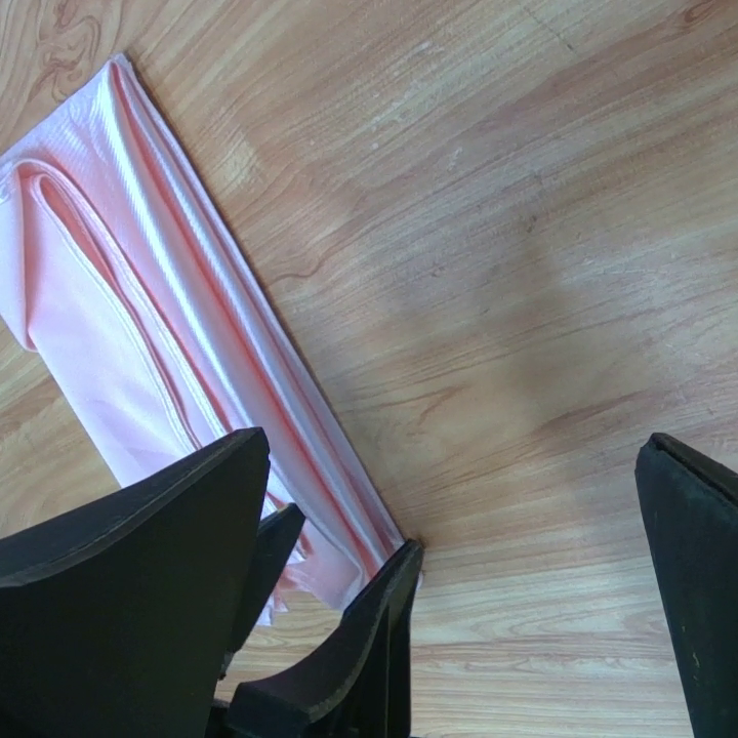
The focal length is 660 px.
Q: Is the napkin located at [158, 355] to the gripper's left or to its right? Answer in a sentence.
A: The napkin located at [158, 355] is positioned to the gripper's left.
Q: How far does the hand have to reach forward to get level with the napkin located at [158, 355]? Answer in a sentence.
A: Moving straight along its axis, the tool tip reaches the level of the napkin located at [158, 355] after 4.8 in.
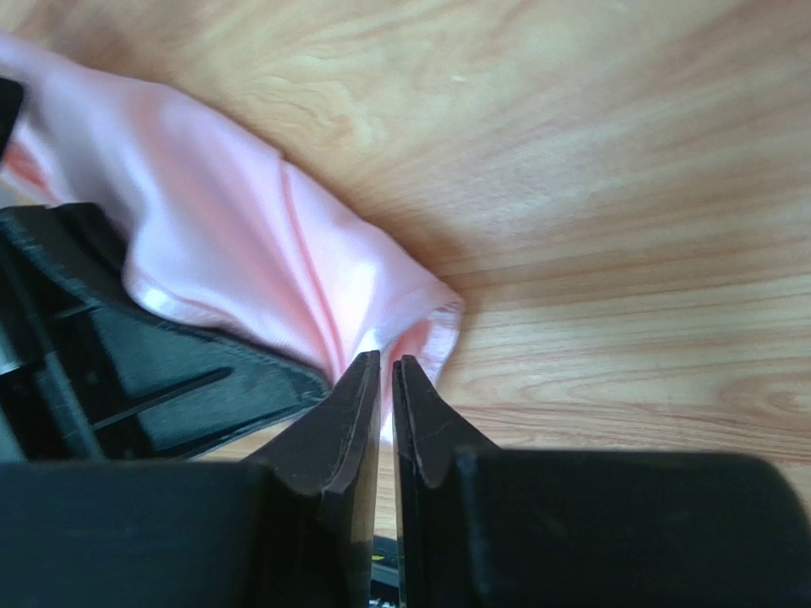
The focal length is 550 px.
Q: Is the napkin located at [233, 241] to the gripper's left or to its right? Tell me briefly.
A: The napkin is positioned to the gripper's left.
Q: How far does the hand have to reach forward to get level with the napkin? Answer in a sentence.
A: Moving straight along its axis, the tool tip reaches the level of the napkin after 2.2 in.
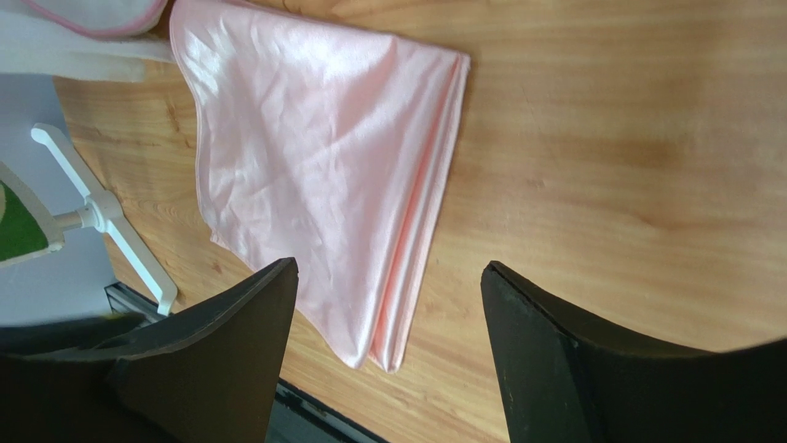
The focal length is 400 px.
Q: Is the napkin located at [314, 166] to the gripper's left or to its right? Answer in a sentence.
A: The napkin located at [314, 166] is positioned to the gripper's left.
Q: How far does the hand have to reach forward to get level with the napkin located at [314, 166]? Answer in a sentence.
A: Moving straight along its axis, the tool tip reaches the level of the napkin located at [314, 166] after 5.7 in.
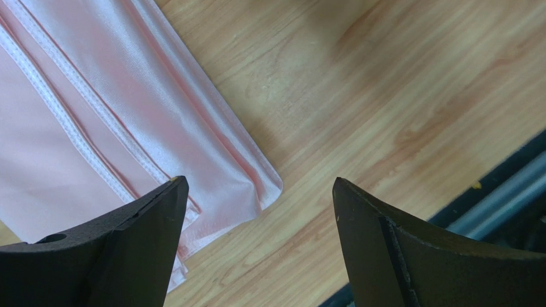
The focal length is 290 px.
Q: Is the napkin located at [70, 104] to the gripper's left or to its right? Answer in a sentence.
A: The napkin located at [70, 104] is positioned to the gripper's left.
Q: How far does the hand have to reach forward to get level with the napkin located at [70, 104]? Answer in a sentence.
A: Moving straight along its axis, the tool tip reaches the level of the napkin located at [70, 104] after 2.4 in.
